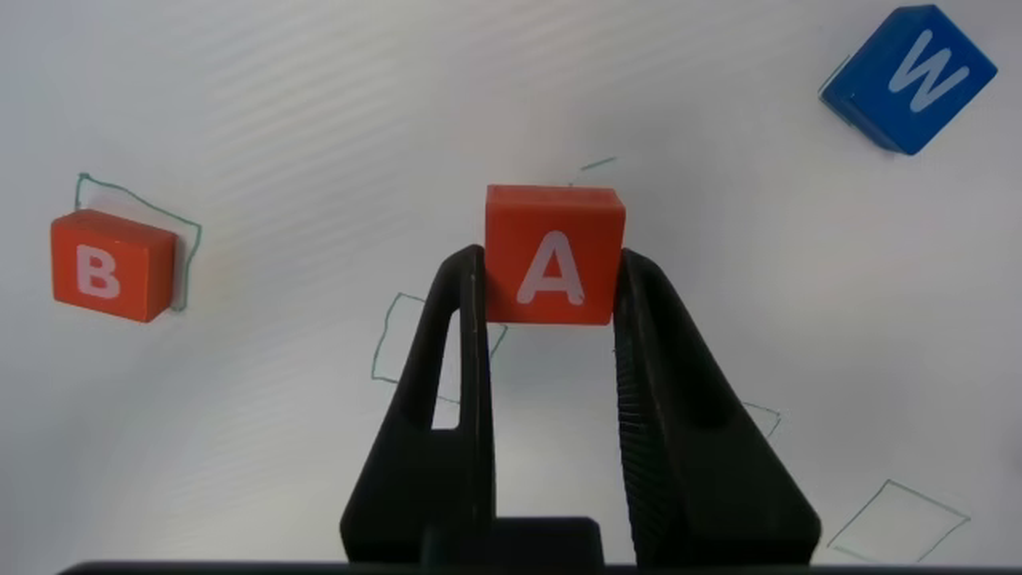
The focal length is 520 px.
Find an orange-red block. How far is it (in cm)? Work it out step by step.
Location: (112, 249)
Endpoints: (99, 311), (122, 219)
Size in the image = √((122 − 99)² + (311 − 219)²) = 95 px
Actual size ≈ 3.1 cm
Distance = focal length × actual size / size in the image = 520 × 3.1 / 95 = 17.0 cm
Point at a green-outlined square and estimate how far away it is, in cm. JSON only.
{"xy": [406, 305], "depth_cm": 18.4}
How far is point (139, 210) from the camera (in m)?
0.170
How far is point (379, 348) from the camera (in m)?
0.192
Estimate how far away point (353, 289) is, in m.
0.182
